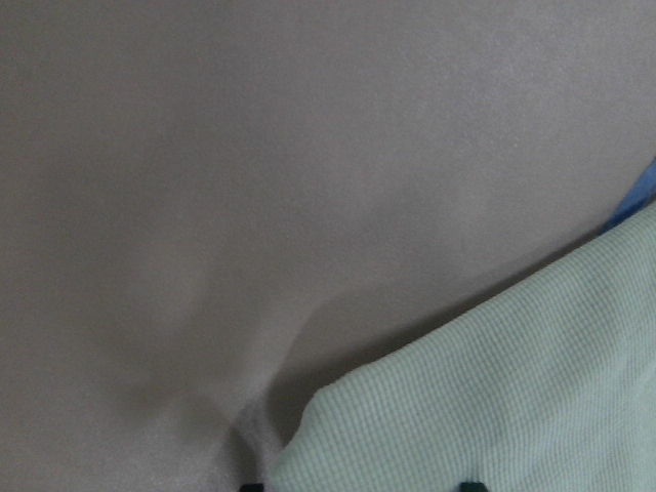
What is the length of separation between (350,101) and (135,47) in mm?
62

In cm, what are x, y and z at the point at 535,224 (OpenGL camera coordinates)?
(7.3, 0.8, -16.9)

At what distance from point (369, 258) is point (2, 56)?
11.4cm

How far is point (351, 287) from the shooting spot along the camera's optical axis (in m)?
0.153

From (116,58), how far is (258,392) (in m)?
0.104

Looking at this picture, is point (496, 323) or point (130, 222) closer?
point (130, 222)

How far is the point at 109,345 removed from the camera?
0.136 meters

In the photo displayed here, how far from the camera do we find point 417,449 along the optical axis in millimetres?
145

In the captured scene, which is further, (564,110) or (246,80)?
(564,110)

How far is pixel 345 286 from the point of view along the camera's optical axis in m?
0.152

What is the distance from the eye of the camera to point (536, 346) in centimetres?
16.3

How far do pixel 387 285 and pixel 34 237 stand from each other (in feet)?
0.340

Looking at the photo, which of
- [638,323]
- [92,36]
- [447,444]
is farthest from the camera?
[638,323]

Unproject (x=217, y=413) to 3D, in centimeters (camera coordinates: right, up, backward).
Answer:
(-3.4, -5.1, -14.7)

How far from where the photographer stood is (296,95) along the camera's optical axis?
0.141 m

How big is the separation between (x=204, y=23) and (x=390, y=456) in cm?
13.6

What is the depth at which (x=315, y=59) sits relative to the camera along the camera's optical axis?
0.141m

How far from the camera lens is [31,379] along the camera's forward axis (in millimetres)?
132

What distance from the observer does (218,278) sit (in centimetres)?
14.2

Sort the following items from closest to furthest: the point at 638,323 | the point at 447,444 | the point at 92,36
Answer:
the point at 92,36
the point at 447,444
the point at 638,323

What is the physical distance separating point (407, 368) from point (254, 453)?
0.056 meters

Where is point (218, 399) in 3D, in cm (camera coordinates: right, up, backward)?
(-3.4, -4.6, -14.6)

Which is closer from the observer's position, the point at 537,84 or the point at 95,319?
the point at 95,319
